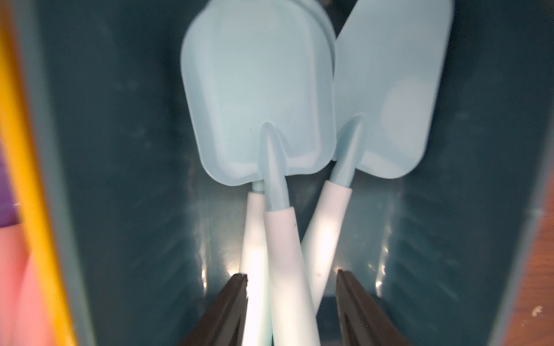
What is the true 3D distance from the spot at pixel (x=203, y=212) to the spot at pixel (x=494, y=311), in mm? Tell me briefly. Straight line: 154 millimeters.
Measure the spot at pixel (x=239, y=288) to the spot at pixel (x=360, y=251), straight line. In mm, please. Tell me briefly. Looks like 88 millimeters.
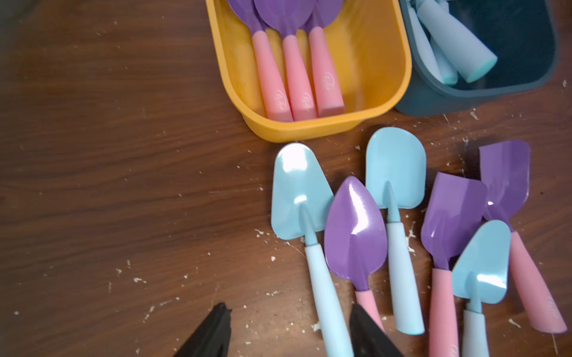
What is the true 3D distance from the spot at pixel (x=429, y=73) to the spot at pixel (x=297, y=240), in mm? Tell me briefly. Straight line: 198 millimeters.
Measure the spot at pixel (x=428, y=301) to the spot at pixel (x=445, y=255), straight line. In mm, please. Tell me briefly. Looks like 54 millimeters.
